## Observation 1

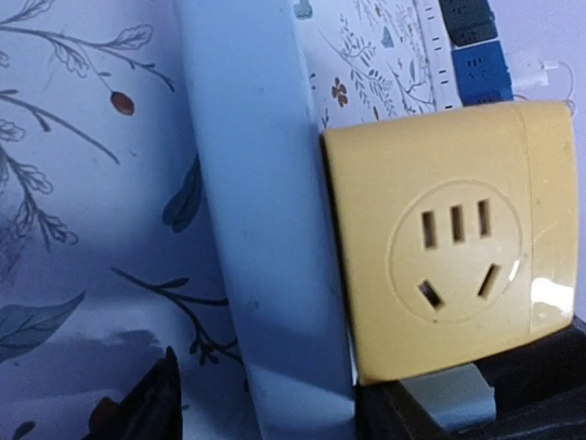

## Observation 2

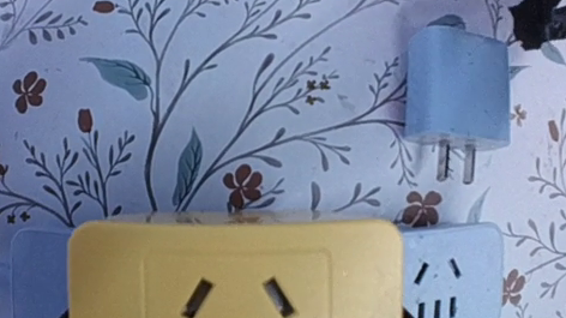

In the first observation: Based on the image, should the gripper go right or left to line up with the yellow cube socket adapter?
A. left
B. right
B.
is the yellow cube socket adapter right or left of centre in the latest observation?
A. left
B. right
A.
